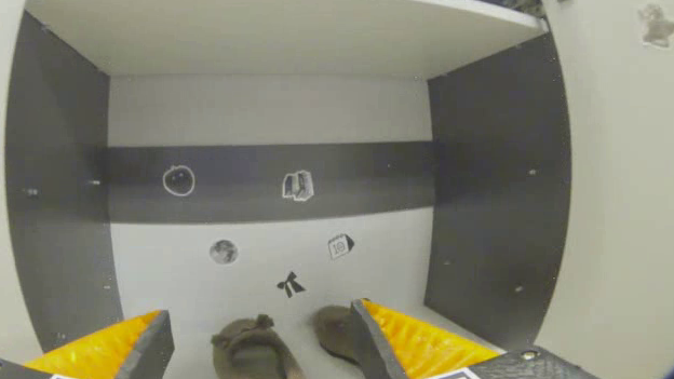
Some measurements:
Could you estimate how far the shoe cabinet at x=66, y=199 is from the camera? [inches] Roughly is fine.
It's about 10 in away.
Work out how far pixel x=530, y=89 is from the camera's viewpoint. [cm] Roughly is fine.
About 36 cm.
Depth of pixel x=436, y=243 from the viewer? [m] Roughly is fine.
0.57 m, roughly.
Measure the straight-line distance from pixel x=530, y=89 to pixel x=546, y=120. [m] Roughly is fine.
Straight line: 0.05 m.
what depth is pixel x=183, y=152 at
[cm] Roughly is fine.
About 44 cm from the camera.
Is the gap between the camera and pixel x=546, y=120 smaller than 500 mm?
Yes
